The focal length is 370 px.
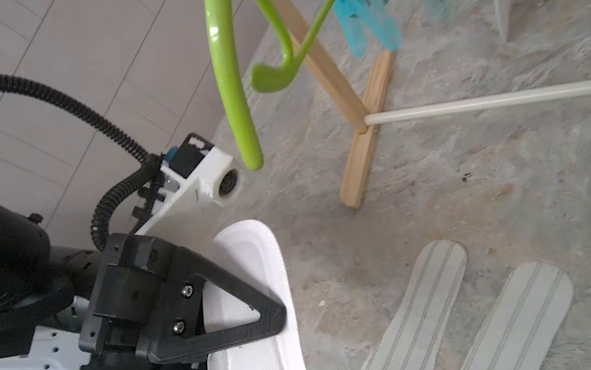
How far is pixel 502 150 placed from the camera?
1.248 feet

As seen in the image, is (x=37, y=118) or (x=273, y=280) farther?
(x=37, y=118)

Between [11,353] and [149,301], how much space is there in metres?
0.13

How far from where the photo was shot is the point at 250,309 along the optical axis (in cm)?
21.9

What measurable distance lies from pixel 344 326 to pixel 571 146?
288mm

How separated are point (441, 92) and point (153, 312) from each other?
1.311 ft

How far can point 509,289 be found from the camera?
323 millimetres

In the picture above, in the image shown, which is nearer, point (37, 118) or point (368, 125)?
point (368, 125)

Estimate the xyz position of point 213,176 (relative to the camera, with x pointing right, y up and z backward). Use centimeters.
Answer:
(-5.9, 0.4, -27.0)

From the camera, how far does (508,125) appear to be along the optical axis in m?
0.39

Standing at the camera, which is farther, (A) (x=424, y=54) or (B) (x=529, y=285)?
(A) (x=424, y=54)

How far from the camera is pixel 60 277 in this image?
243 mm

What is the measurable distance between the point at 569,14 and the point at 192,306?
0.46m

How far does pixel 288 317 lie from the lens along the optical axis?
0.684ft

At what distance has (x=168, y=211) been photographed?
10.18 inches

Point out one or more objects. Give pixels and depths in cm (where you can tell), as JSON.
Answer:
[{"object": "blue clothespin", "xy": [354, 3]}, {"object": "grey-striped insole", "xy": [408, 335], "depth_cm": 36.3}]

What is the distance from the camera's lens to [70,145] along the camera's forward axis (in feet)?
2.25

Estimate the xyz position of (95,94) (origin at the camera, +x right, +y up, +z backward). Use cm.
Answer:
(-35.6, 14.5, -69.8)
